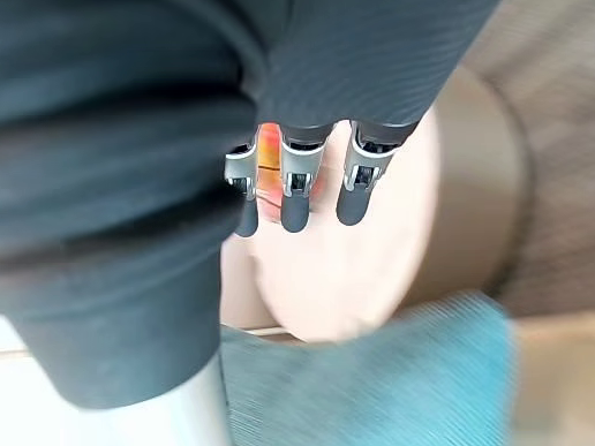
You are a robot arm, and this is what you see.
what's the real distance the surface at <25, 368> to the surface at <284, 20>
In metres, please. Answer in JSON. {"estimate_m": 0.949}
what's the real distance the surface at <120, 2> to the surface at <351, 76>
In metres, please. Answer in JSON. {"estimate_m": 0.052}
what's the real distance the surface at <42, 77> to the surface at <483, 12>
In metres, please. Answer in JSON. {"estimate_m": 0.078}
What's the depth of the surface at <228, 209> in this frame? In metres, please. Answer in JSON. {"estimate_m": 0.068}
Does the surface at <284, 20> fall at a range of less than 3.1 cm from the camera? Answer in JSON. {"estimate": false}
